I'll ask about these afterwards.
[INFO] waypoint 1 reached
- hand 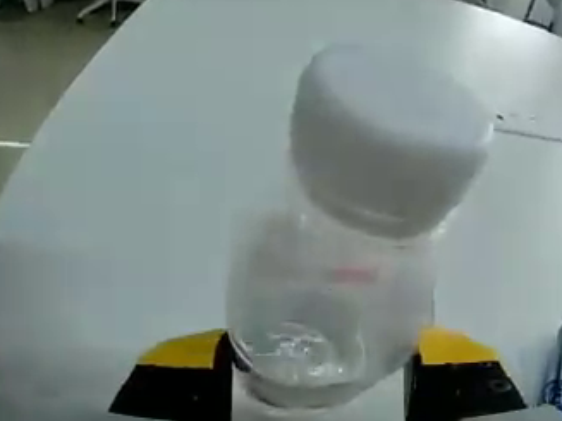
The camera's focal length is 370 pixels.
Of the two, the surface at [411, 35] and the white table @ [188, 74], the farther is the surface at [411, 35].
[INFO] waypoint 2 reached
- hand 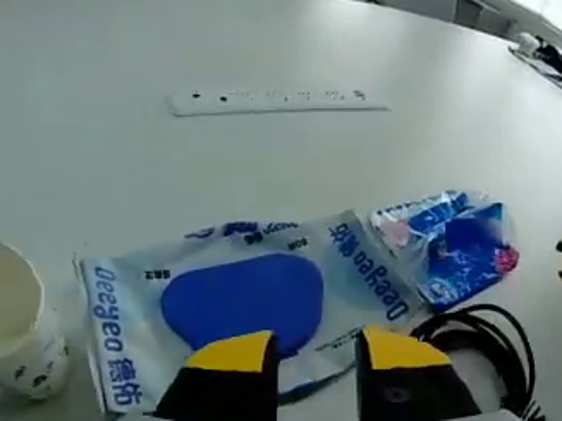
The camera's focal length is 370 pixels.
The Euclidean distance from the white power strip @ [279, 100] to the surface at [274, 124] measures 55 mm.
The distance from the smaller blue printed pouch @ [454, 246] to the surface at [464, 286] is 41 mm.
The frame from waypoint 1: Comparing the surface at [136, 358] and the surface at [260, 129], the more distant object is the surface at [260, 129].
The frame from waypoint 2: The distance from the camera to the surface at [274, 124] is 391 mm.
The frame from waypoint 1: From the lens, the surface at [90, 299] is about 200 mm away.
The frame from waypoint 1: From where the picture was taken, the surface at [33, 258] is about 209 mm away.
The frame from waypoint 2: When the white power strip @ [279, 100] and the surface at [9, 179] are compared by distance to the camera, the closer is the surface at [9, 179].
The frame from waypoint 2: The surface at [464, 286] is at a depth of 271 mm.
